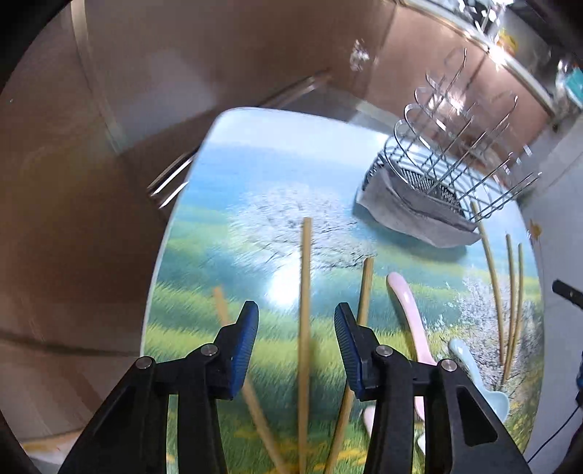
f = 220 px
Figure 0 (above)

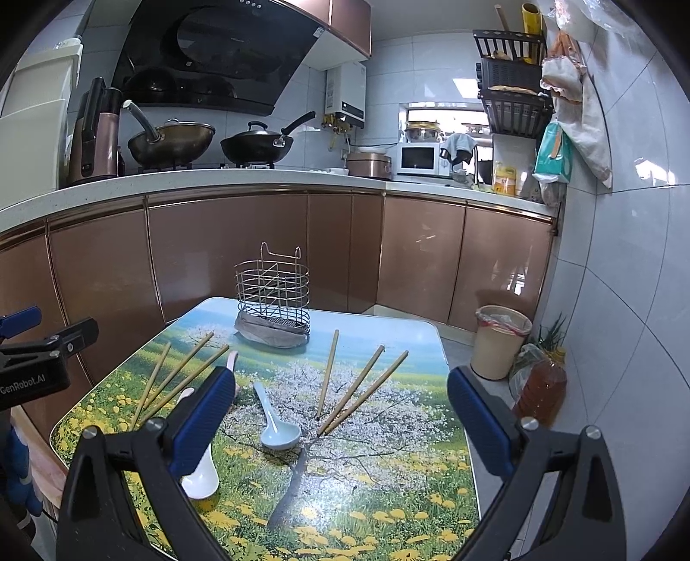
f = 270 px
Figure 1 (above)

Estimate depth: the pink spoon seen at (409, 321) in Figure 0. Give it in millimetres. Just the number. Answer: 169
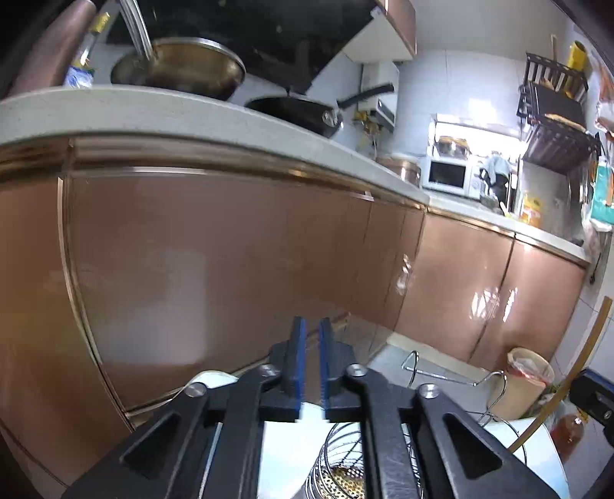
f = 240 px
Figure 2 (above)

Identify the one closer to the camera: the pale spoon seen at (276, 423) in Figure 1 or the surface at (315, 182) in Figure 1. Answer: pale spoon seen at (276, 423) in Figure 1
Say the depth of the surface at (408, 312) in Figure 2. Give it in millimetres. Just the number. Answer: 1123
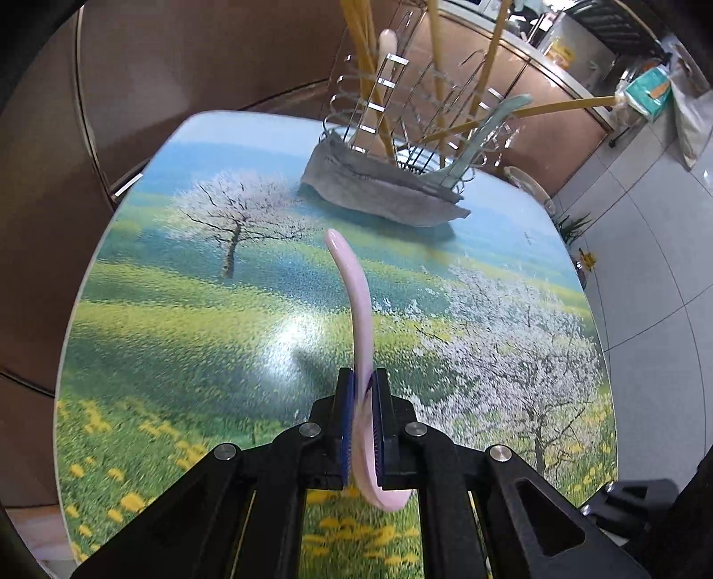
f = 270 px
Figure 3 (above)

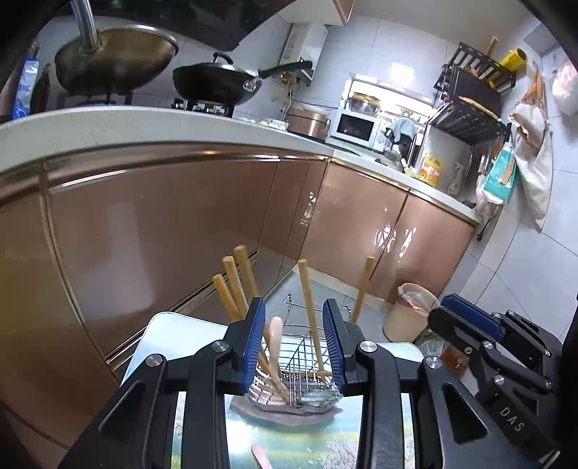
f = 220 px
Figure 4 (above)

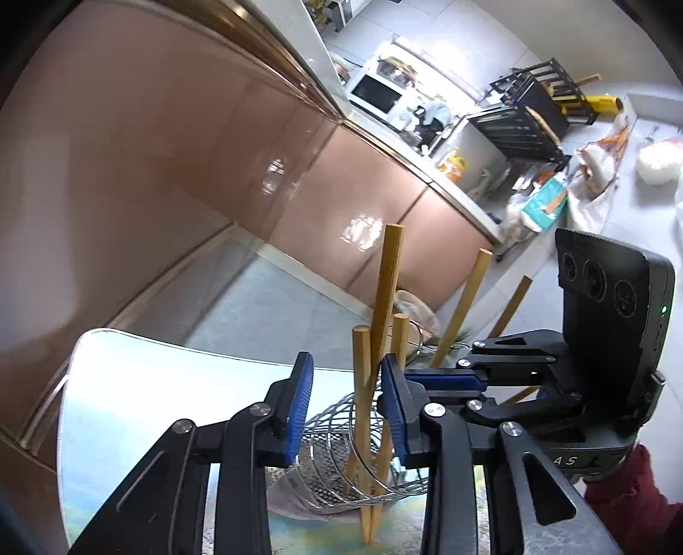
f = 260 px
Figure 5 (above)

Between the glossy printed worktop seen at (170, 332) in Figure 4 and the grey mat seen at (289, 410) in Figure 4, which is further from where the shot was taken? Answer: glossy printed worktop
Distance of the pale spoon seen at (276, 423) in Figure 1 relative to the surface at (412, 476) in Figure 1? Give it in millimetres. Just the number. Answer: 186
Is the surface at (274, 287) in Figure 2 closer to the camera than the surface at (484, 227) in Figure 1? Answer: yes
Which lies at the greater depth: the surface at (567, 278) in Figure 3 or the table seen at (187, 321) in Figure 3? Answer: surface at (567, 278) in Figure 3
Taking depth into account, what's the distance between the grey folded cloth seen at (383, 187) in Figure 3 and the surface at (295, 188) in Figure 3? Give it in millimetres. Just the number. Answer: 83
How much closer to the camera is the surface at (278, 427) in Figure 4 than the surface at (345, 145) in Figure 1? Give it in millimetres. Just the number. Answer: 1591
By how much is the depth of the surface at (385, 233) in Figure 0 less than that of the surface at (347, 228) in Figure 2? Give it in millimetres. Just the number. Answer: 292
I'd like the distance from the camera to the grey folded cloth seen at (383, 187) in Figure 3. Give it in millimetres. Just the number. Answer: 210
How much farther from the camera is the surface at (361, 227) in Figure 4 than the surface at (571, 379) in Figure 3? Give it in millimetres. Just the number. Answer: 935
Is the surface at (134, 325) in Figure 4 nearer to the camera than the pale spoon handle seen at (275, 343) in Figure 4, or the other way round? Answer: pale spoon handle seen at (275, 343) in Figure 4
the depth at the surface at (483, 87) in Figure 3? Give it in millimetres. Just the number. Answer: 165
